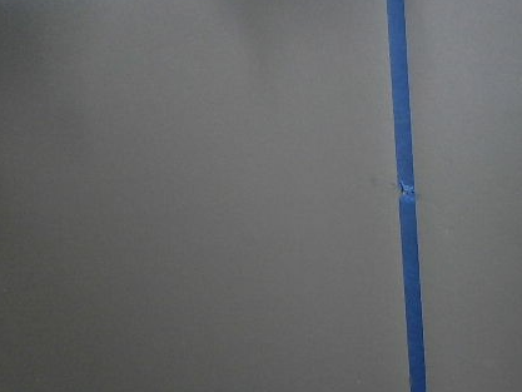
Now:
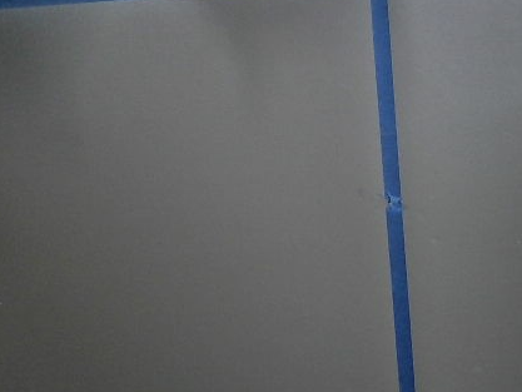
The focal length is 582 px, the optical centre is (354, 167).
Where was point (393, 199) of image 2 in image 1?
[406, 188]
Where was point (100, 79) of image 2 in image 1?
[107, 62]
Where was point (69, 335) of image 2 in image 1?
[74, 324]
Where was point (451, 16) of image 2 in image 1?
[468, 1]
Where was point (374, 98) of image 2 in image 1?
[388, 84]
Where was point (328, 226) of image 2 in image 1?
[339, 215]
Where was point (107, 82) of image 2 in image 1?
[114, 65]
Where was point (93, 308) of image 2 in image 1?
[98, 297]
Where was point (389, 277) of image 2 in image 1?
[401, 268]
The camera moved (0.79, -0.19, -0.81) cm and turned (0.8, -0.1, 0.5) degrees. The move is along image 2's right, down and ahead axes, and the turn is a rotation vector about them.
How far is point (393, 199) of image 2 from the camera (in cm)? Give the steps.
Match in image 1: (406, 188)
Lens distortion: small
With the camera's turn undone = (406, 188) rotated by (-0.8, 0.1, -0.5) degrees = (407, 196)
Parallax in x = 407 − 393 = 14 px
Pixels from centre = 407 − 354 = 53 px
Depth = (focal length × move right − pixels from centre × move ahead) ÷ parallax = (582 × 0.79 − 53 × (-0.81)) ÷ 14 = (459.78 − (-42.93)) ÷ 14 = 502.71 ÷ 14 = 35.9 cm
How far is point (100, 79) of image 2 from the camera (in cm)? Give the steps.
Match in image 1: (107, 62)
Lens distortion: small
With the camera's turn undone = (107, 62) rotated by (-0.8, 0.1, -0.5) degrees = (108, 73)
Parallax in x = 108 − 100 = 8 px, too small to triangulate
Estimated depth ≈ 33.5 cm
